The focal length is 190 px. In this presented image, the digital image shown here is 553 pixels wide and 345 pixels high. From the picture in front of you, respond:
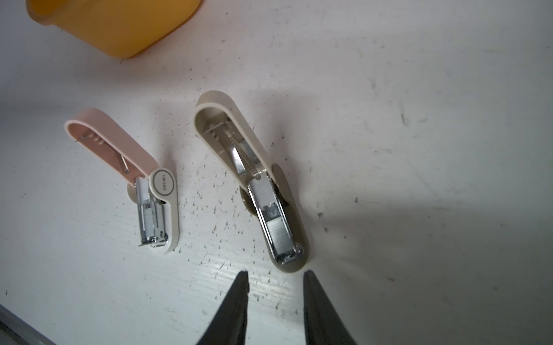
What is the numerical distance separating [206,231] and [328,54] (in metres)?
0.162

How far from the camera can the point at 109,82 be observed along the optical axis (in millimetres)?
226

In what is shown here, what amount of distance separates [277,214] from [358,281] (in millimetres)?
63

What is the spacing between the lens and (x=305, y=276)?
88 mm

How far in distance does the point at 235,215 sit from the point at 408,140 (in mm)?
131

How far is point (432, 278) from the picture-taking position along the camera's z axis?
110mm

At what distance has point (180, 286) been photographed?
15.8 centimetres

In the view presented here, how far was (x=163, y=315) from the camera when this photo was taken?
0.159m

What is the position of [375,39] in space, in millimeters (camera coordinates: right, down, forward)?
(72, -88, 140)

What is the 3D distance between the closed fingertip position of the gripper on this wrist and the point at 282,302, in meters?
0.052

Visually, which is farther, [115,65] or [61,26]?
[115,65]

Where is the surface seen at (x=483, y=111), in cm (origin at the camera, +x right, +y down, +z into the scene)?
(12.3, -3.2, 11.5)

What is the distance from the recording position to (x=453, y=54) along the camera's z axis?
12.4 cm

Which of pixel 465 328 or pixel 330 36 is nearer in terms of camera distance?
pixel 465 328

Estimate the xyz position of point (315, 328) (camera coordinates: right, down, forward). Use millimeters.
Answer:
(14, 52, 68)

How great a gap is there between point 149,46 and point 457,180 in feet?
0.974

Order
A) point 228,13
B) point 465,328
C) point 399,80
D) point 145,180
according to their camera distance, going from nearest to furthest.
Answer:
1. point 465,328
2. point 399,80
3. point 145,180
4. point 228,13

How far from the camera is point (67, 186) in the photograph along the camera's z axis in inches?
8.68

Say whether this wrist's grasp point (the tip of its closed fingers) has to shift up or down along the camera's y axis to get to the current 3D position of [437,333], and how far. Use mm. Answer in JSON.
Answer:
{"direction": "down", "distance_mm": 33}

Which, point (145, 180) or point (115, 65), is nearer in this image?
point (145, 180)

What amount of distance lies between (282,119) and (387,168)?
80 mm

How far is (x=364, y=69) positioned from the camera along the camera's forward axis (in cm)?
13.9

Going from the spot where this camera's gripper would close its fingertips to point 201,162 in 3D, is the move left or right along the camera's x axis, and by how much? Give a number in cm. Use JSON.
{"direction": "left", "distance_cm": 6.4}

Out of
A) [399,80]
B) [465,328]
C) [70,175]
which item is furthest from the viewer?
[70,175]

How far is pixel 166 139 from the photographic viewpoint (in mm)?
186

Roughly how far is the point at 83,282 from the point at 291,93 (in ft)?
0.851

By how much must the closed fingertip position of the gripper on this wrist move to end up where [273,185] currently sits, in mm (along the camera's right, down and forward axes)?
(0, -41, 31)
